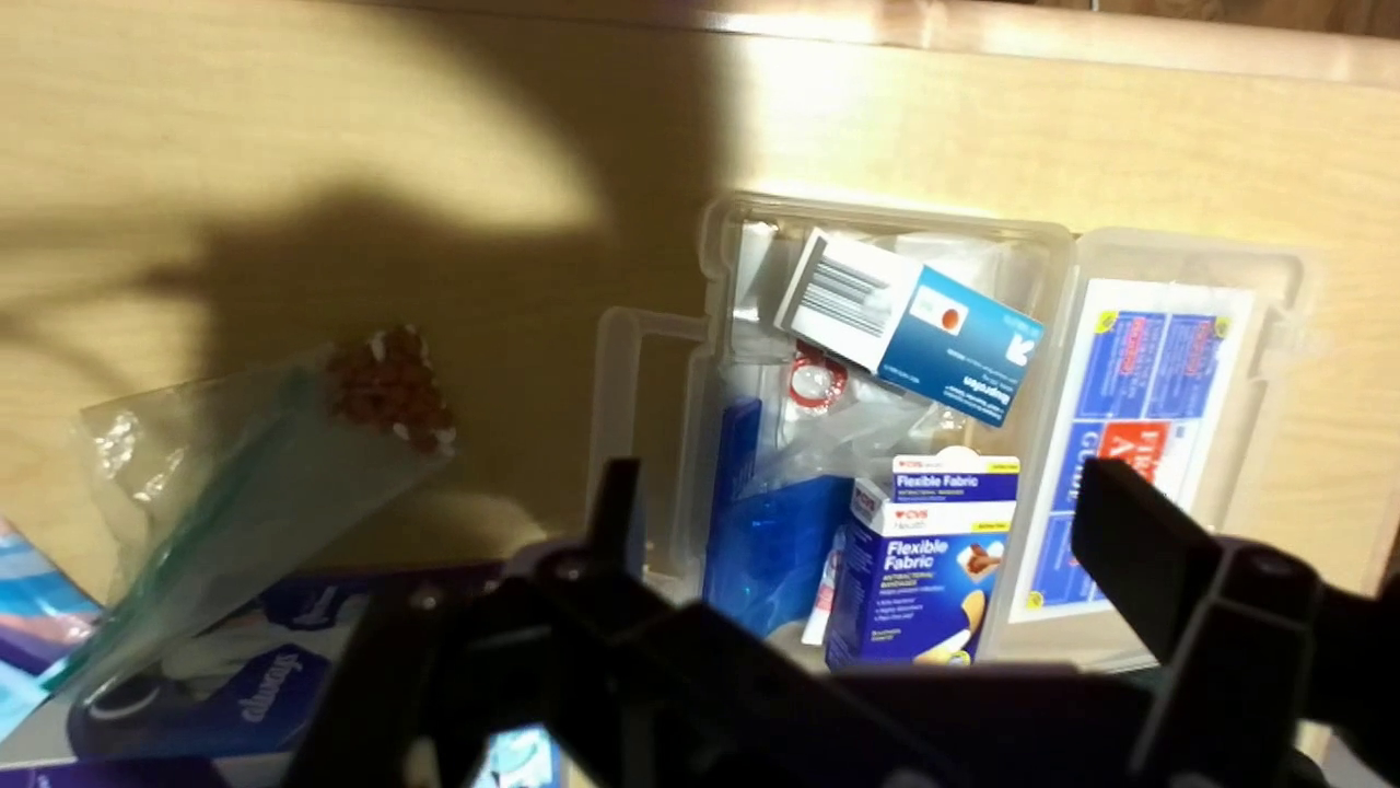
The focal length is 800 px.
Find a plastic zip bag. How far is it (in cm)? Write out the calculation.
Position in the image: (249, 461)
Opposite edges: (156, 392), (276, 579)
Size in pixels = sqrt((276 - 156)^2 + (579 - 392)^2) = 222 px
Real size ≈ 10.9 cm
Depth = focal length * real size / size in pixels = 800 * 10.9 / 222 = 39.3 cm
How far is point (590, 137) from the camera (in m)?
0.380
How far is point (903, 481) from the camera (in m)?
0.372
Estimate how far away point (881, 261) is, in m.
0.348
